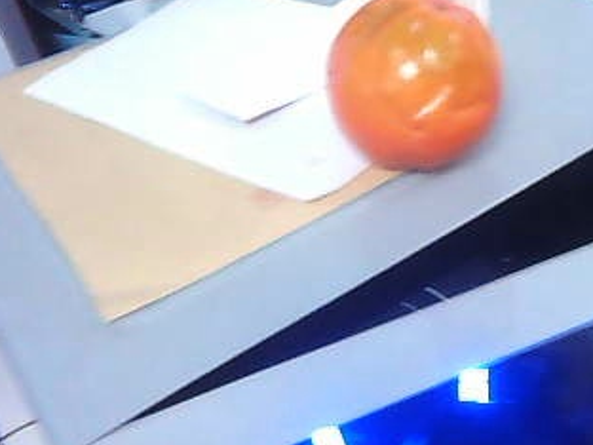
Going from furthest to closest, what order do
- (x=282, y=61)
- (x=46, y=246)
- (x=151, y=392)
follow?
1. (x=282, y=61)
2. (x=46, y=246)
3. (x=151, y=392)

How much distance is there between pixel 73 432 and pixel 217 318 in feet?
0.201

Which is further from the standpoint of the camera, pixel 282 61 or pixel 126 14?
pixel 126 14

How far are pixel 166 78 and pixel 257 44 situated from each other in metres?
0.054

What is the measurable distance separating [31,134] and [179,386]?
200mm

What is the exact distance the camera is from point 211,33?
1.681 feet

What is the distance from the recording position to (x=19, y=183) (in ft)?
1.408

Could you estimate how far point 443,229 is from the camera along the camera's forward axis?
0.351 meters

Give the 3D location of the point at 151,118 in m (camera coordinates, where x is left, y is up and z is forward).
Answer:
(0.072, 0.053, 0.451)

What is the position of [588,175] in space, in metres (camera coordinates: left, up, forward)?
(-0.134, 0.021, 0.383)

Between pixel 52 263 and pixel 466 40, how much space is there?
19.4 centimetres

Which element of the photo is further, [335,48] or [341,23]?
[341,23]

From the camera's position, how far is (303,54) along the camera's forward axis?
1.560 feet

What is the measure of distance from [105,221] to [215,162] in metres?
0.055

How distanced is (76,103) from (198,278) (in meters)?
0.167

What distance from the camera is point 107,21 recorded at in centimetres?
70.2

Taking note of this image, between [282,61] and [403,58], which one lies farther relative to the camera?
[282,61]

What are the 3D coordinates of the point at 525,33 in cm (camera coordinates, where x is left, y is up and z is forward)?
(-12.6, 10.5, 46.0)

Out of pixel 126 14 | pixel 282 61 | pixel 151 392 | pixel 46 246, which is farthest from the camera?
pixel 126 14

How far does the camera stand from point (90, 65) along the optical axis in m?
0.507

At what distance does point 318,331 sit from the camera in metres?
0.338

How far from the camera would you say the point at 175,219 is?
0.385m

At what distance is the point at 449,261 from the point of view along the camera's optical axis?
1.180 ft
